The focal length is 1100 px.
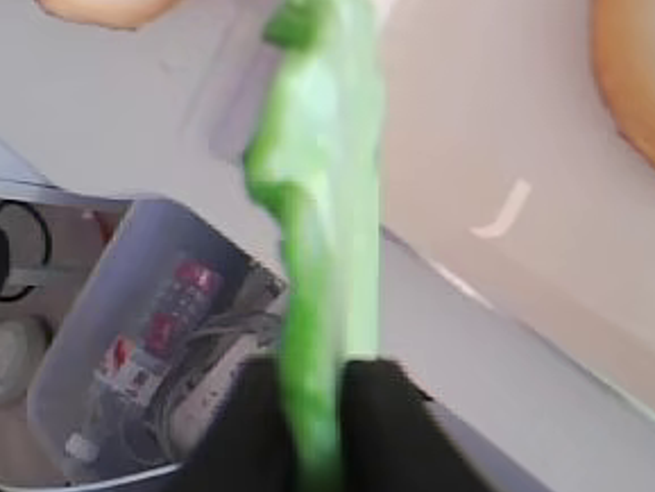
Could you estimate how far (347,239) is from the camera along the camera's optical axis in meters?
0.12

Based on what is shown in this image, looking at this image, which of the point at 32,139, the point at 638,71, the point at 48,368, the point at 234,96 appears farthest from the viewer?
the point at 48,368

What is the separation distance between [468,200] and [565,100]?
39 millimetres

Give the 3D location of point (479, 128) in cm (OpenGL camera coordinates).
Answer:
(4.3, 3.4, -31.5)

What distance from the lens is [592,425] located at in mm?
296

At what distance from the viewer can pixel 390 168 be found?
1.079 feet

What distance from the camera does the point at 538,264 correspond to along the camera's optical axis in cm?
30.4

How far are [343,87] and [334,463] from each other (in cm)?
4.0

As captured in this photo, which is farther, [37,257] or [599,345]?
[37,257]

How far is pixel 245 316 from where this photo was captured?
1.20 metres

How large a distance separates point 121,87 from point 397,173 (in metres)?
0.12

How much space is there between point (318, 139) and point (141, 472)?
41.61 inches

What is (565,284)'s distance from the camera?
29.9 cm

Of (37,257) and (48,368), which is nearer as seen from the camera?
(48,368)

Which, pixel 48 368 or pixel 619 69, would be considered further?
pixel 48 368

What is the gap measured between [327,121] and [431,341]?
0.705 feet

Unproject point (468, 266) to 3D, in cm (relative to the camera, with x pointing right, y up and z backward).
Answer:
(3.9, -0.6, -30.8)

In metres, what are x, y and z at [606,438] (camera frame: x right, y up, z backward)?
(0.073, -0.051, -0.294)

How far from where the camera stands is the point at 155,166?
37.7cm

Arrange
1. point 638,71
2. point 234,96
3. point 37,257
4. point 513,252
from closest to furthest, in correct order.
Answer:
point 638,71, point 513,252, point 234,96, point 37,257

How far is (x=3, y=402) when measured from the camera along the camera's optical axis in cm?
157.0

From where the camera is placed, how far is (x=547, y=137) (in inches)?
11.99

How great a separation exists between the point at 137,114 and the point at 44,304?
3.891 ft
